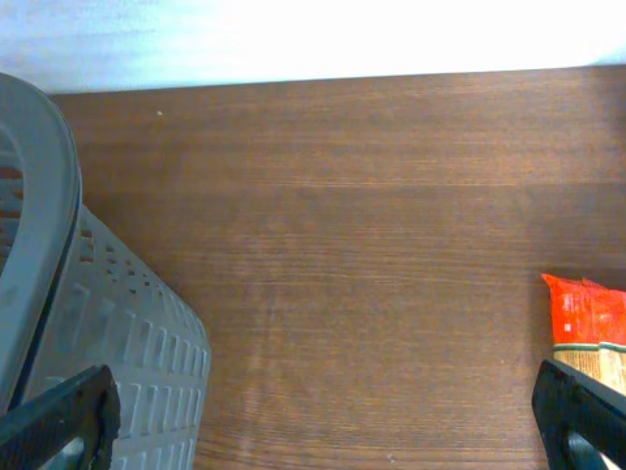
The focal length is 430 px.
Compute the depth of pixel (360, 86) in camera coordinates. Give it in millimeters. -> It's 502 mm away.
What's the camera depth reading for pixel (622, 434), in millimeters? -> About 66 mm from the camera.
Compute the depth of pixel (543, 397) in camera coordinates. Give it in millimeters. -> About 90 mm from the camera.
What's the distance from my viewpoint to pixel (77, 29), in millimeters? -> It's 481 mm away.
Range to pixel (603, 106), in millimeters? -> About 443 mm.
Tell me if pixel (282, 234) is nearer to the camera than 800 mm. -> yes
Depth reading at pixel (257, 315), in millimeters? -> Around 415 mm.
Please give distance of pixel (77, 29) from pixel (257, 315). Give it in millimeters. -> Estimated: 379 mm.
